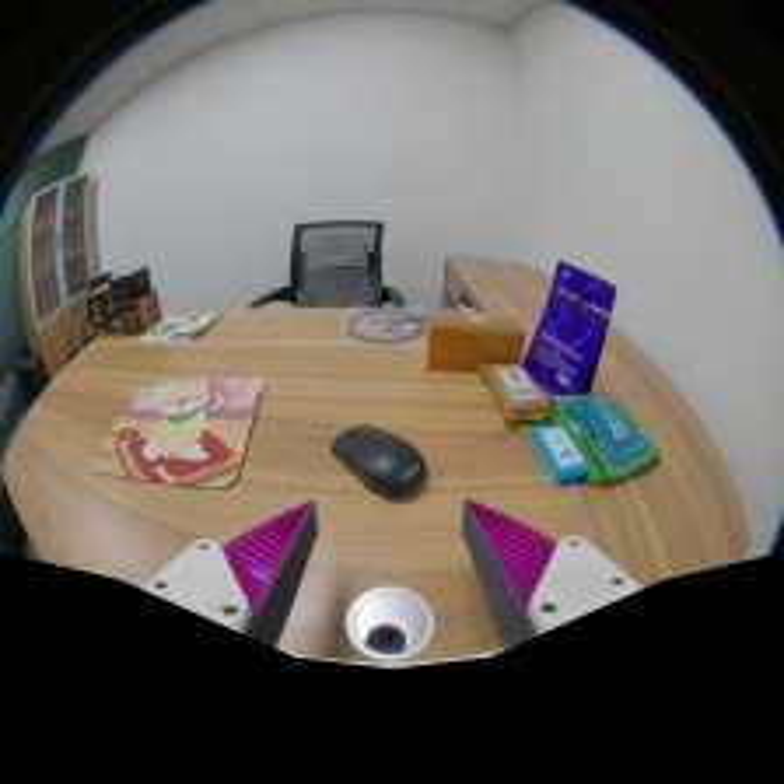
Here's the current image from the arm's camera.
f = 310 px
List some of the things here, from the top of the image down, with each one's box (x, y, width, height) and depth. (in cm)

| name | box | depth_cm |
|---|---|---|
| black office chair | [248, 220, 158, 88] | 117.2 |
| purple pouch | [522, 262, 94, 134] | 40.9 |
| brown wooden box | [427, 312, 98, 59] | 45.0 |
| brown snack package | [480, 364, 70, 60] | 38.8 |
| cartoon dog mouse pad | [94, 378, 172, 108] | 33.5 |
| green packet | [550, 396, 112, 87] | 30.4 |
| black computer mouse | [332, 424, 95, 76] | 29.4 |
| blue small box | [532, 427, 56, 56] | 32.1 |
| white cup | [346, 584, 88, 78] | 18.3 |

